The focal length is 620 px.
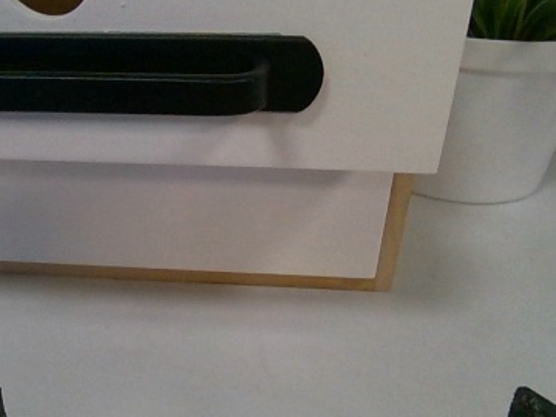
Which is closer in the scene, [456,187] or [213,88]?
[213,88]

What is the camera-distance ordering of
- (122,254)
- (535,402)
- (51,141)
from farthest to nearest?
1. (122,254)
2. (51,141)
3. (535,402)

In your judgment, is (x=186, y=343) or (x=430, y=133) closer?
(x=430, y=133)

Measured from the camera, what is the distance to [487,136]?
0.501 metres

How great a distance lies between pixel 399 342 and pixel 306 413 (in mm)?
83

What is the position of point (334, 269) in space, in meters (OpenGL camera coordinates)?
(0.035, -0.039, -0.395)

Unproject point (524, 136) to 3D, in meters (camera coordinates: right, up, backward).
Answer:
(0.187, 0.054, -0.507)

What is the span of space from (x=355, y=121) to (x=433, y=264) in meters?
0.209

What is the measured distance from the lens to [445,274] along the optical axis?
43.2cm

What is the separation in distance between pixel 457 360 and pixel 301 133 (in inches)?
6.66

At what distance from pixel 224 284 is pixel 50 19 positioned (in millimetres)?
206

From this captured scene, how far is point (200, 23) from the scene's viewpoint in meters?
0.242

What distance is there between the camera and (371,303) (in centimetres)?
39.1

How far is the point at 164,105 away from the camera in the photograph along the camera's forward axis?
0.235 m

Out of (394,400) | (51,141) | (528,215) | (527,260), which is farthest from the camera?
(528,215)

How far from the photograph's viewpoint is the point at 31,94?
0.769ft

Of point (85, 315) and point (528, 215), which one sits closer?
point (85, 315)

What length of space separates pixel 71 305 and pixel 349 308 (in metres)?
0.171

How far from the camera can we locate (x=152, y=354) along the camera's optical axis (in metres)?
0.328

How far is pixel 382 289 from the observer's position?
1.326 feet

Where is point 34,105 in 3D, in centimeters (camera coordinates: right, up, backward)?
(-9.6, 4.1, -23.6)

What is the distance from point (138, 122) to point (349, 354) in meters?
0.176

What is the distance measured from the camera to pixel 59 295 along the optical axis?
36.9 cm
